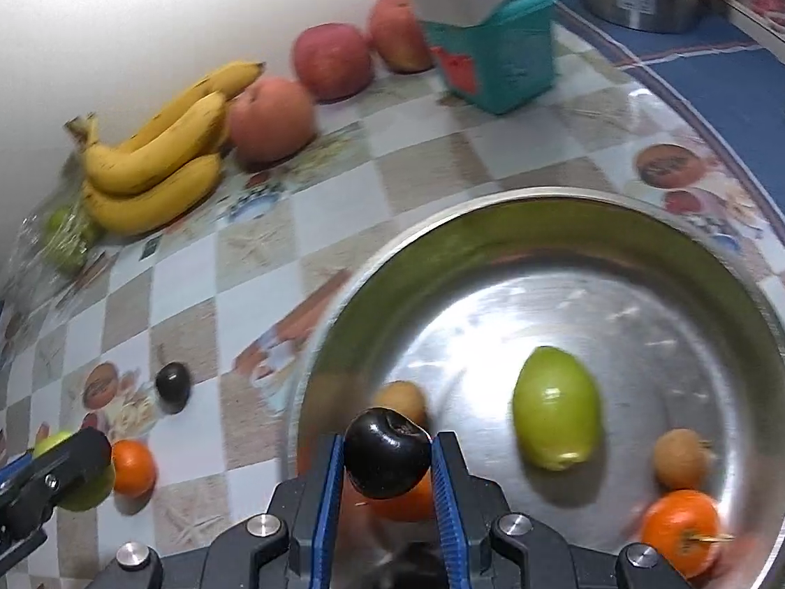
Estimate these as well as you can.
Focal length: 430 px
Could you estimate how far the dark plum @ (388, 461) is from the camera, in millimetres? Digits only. 117
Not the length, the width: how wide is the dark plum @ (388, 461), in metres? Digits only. 0.026
